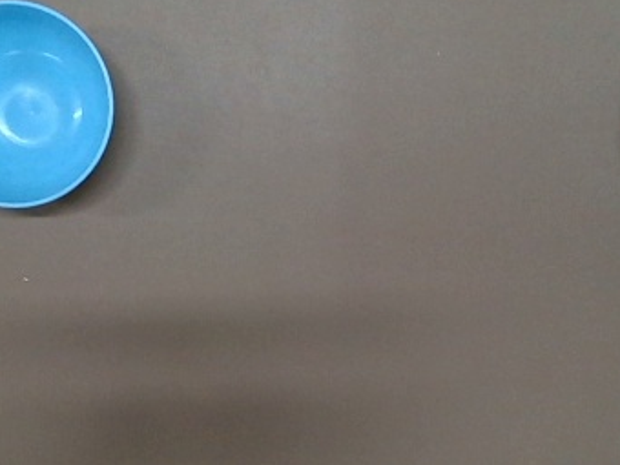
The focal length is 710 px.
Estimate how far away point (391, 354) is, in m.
0.54
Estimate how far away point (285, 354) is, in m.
0.54
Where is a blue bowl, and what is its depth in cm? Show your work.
Pixel: (10, 81)
Endpoints: (11, 0), (11, 206)
Size in pixels = 206 − 0 = 206 px
Physical size ≈ 13.5 cm
Depth = focal length × physical size / size in pixels = 710 × 13.5 / 206 = 46.5 cm
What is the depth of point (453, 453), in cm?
55.0
